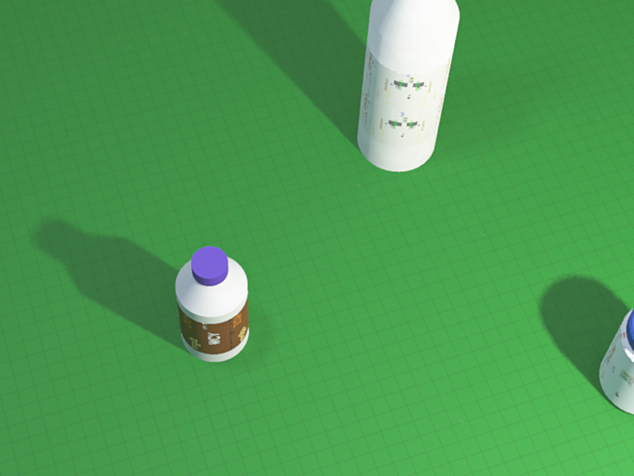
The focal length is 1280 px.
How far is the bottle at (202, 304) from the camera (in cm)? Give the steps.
Real size ≈ 5.8 cm
Opposite edges: (178, 306), (247, 301)
Size in pixels = √((247 - 178)² + (306 - 301)²) = 69 px
Depth = focal length × real size / size in pixels = 1280 × 5.8 / 69 = 107.6 cm
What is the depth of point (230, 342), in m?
1.094
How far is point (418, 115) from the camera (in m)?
1.153
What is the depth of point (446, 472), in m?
1.073
